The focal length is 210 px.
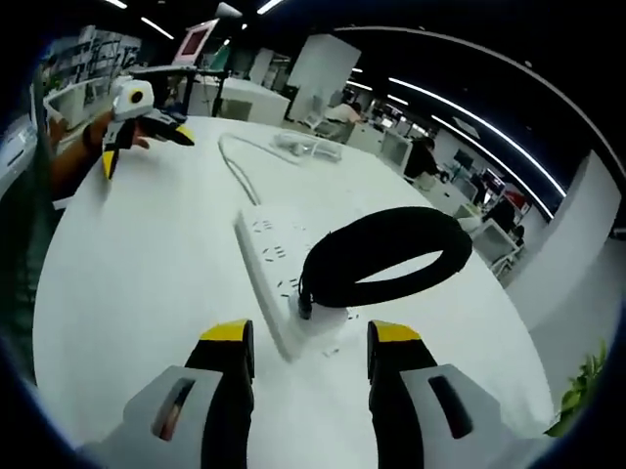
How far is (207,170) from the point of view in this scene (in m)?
0.36

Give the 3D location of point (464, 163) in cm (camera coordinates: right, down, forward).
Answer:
(360.3, -168.9, 373.4)

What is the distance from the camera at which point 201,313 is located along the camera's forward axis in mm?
174

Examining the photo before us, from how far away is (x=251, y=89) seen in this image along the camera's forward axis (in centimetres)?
177.3

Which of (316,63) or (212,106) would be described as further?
(316,63)

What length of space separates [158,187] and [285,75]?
227.77 inches

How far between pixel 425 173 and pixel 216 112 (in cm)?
230.5

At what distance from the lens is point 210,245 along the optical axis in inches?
9.39

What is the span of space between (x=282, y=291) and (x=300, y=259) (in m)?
0.05

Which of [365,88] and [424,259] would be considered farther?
[365,88]

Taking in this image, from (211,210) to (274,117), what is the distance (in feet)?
7.03

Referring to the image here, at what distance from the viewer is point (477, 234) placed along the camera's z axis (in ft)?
3.90

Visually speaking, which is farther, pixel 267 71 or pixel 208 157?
pixel 267 71

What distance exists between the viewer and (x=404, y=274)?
1.154ft

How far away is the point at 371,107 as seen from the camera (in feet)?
14.77

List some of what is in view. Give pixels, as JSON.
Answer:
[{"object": "coiled black cable", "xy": [386, 256]}, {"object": "charger", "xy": [323, 315]}]

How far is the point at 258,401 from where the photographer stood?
0.13 m

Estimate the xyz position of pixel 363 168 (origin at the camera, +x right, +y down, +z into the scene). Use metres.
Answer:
(0.198, -0.258, 0.761)
